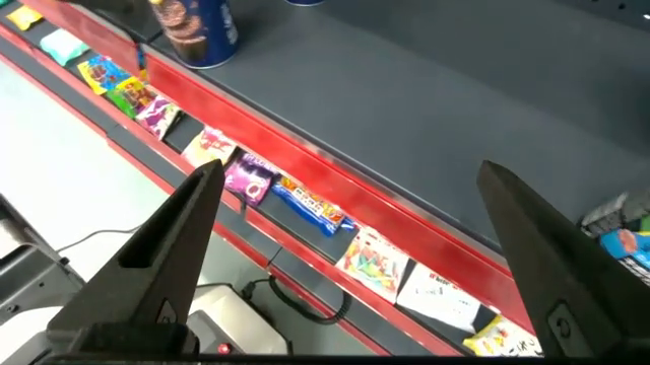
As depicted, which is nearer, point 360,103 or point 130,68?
point 360,103

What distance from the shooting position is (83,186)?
1315 mm

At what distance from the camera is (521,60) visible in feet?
1.044

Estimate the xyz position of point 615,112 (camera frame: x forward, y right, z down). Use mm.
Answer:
(286, 249, -62)

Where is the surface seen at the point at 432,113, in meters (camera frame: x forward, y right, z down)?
(0.291, 0.094, -0.062)

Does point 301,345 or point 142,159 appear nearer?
point 301,345

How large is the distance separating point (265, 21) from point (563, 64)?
296mm

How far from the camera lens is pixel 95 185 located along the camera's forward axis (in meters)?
1.314

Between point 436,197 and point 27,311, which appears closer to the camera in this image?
point 436,197

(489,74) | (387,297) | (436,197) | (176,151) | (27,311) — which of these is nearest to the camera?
(436,197)

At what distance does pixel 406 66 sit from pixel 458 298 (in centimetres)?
44.4

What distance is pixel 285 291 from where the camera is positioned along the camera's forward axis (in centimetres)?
107.6

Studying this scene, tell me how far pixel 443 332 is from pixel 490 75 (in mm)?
461

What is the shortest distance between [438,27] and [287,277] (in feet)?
2.824

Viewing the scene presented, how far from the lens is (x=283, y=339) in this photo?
90.1cm

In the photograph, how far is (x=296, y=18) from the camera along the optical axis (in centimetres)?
35.7

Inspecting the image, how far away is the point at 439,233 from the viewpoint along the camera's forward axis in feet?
0.800

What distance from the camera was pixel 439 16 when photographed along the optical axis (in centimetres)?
35.1

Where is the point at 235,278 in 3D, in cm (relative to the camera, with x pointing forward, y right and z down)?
(113.6, -30.2, 32.1)

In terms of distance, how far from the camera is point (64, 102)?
140.6 centimetres

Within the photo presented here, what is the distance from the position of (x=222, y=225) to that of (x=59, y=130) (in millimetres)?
928

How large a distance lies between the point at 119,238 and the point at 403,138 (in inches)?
50.05

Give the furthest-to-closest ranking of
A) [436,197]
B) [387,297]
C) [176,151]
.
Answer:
[176,151] > [387,297] > [436,197]
